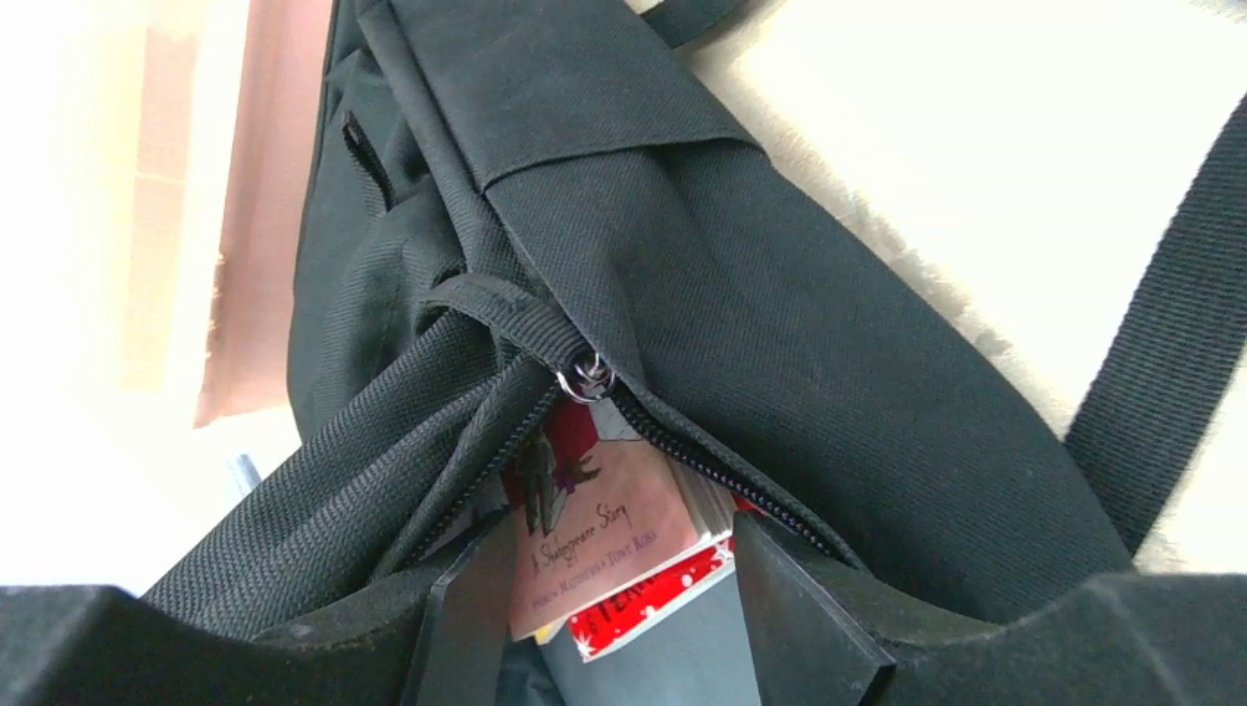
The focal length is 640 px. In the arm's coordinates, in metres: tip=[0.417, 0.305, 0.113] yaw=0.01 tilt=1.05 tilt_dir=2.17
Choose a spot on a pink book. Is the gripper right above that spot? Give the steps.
Pink book: pixel (663, 506)
Going straight down, the gripper lands at: (626, 518)
Offset right in the picture ≈ 0.009 m
Offset up in the picture ≈ 0.004 m
Picture right, in the arm's axes = (cos(yaw), sin(yaw)) = (cos(0.01), sin(0.01)) = (1.000, 0.010)
Picture up, in the arm's axes = (-sin(yaw), cos(yaw)) = (-0.010, 1.000)
Move = offset right × picture right + offset up × picture up = 0.009 × (1.000, 0.010) + 0.004 × (-0.010, 1.000) = (0.009, 0.004) m
New position = tip + move = (0.417, 0.305) + (0.009, 0.004) = (0.426, 0.309) m
Distance to move = √(0.009² + 0.004²) = 0.010 m
Lined up (within 0.02 m)? 0.010 < 0.02, so yes
